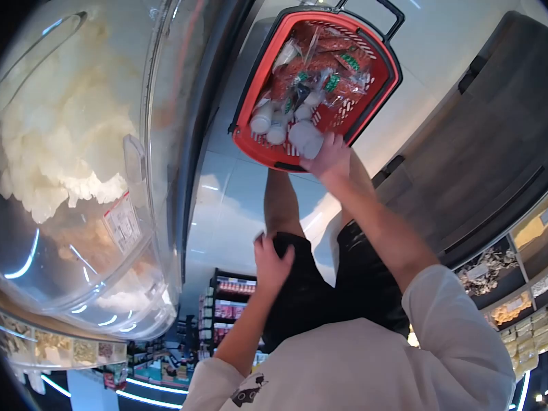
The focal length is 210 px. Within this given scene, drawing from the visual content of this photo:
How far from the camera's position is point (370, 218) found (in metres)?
0.378

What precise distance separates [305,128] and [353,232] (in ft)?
0.989

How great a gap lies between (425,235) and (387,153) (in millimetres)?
510

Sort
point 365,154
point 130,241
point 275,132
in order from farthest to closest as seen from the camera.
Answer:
1. point 365,154
2. point 275,132
3. point 130,241

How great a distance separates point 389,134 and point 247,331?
3.481ft

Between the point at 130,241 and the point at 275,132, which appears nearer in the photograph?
the point at 130,241

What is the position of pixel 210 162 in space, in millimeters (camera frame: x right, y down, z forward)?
(-333, -225, 1051)

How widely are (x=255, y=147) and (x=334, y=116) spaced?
26.9cm

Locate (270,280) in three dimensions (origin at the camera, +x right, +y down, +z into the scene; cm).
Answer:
(-1.0, 16.9, 45.7)

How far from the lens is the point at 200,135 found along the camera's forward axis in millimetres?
761

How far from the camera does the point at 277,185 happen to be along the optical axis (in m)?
0.740

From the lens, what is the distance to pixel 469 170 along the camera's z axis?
1.730 feet

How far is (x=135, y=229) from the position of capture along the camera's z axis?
220 mm

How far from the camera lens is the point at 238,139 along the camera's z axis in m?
0.558

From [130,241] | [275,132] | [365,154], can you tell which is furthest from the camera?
[365,154]

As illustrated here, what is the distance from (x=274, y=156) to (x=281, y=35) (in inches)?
14.70

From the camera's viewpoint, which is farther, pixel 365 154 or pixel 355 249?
pixel 365 154

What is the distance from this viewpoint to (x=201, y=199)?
4.302 feet

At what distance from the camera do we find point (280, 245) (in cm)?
52.9

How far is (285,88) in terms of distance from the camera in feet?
1.777

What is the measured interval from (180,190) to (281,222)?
321 millimetres

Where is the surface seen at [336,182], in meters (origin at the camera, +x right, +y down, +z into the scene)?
(0.139, -0.052, 0.457)
